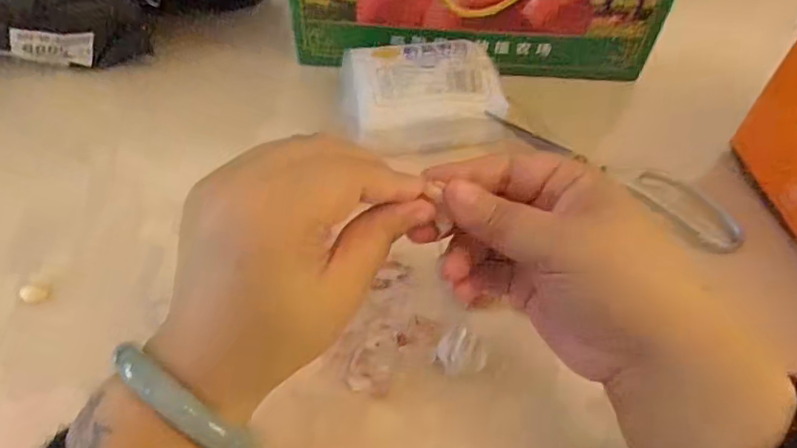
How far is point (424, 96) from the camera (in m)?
0.410
